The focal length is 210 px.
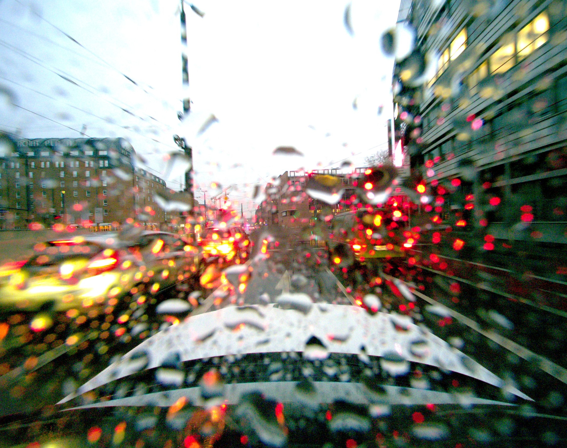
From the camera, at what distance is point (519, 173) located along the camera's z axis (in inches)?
469

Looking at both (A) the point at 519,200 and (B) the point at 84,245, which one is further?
(A) the point at 519,200

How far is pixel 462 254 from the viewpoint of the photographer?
1825 cm

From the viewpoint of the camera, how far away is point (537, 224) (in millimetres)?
10924

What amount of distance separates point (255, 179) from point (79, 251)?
55.4 ft

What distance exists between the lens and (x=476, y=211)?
1385 cm

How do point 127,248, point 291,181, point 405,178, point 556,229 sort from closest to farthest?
point 127,248 → point 556,229 → point 405,178 → point 291,181

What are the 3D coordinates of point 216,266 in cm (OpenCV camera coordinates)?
(-277, 168, 825)

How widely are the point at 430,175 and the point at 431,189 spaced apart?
1259mm

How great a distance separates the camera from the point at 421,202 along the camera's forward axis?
2003 cm

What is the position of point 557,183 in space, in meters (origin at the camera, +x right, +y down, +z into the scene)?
(15.92, -2.26, 12.49)

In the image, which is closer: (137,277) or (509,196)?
(137,277)

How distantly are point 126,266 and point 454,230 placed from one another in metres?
23.3

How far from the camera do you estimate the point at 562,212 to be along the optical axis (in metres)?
10.0

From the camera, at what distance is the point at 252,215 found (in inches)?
772

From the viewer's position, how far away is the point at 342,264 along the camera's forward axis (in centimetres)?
621

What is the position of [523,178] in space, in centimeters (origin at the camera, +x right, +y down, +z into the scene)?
(1278, -238, 1147)

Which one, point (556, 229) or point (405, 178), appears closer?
point (556, 229)

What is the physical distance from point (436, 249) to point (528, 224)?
848 cm

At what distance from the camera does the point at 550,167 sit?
34.5 ft

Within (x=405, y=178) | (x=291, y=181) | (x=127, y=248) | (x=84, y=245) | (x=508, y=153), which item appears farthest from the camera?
(x=291, y=181)

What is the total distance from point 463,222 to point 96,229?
23684 millimetres

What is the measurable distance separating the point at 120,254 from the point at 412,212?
22643 millimetres
